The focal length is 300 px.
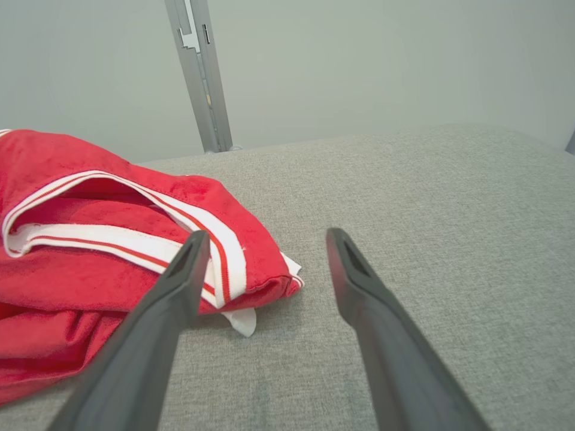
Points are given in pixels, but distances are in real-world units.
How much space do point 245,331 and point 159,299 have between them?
4.38 inches

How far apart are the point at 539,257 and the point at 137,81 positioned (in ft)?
2.295

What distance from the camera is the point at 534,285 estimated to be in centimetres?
20.1

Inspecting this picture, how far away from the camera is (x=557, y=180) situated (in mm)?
300

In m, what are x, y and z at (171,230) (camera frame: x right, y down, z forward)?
(-0.077, 0.010, 0.189)

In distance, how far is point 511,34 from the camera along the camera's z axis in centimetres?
66.2

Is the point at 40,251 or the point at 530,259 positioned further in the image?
the point at 530,259

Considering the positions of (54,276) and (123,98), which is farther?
(123,98)

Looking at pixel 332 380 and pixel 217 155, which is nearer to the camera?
pixel 332 380

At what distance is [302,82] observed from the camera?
658 millimetres

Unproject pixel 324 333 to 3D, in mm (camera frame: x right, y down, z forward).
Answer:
(22, 70, 177)

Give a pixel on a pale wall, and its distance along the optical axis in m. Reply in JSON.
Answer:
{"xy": [54, 60], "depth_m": 0.544}

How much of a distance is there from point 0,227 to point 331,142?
0.360 meters

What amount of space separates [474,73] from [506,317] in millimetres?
709

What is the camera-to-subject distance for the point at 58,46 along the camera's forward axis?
533mm

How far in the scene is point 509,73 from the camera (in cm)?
71.3

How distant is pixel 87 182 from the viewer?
186 mm

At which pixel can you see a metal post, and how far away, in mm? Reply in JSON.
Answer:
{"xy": [200, 78], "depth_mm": 619}

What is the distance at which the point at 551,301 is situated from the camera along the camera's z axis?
0.629 ft
